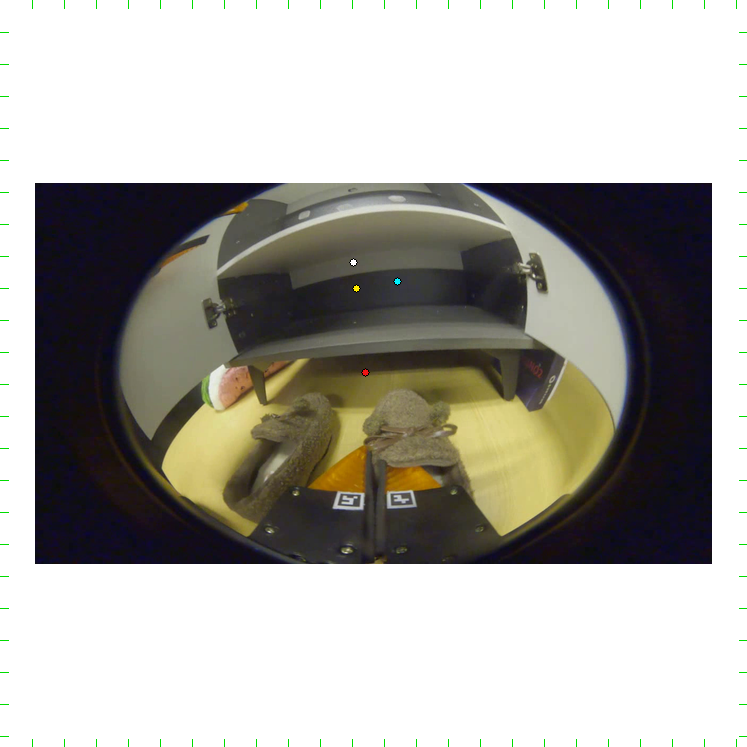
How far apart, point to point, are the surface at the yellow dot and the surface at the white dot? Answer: About 8.5 centimeters.
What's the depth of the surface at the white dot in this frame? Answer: About 34.2 centimeters.
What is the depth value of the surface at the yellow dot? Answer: About 38.1 centimeters.
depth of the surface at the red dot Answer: About 34.4 centimeters.
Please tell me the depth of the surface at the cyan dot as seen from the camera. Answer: About 35.9 centimeters.
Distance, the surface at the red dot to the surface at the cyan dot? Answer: About 27.3 centimeters.
